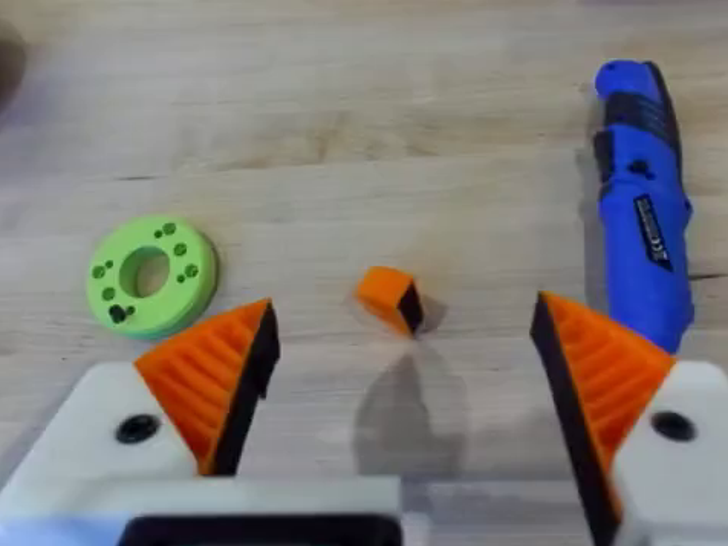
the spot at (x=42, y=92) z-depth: 49 centimetres
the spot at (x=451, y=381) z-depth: 37 centimetres
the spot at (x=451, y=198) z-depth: 40 centimetres
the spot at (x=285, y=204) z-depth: 42 centimetres
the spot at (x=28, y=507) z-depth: 10 centimetres
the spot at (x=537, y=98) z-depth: 42 centimetres
